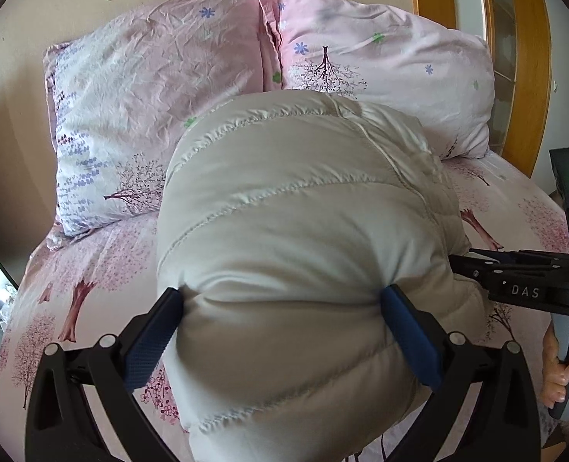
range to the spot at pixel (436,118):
0.324 m
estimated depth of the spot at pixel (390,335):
0.098 m
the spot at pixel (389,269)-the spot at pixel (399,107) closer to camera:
the spot at pixel (389,269)
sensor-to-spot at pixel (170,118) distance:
0.281 m
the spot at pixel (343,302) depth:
0.107 m
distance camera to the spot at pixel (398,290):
0.102 m
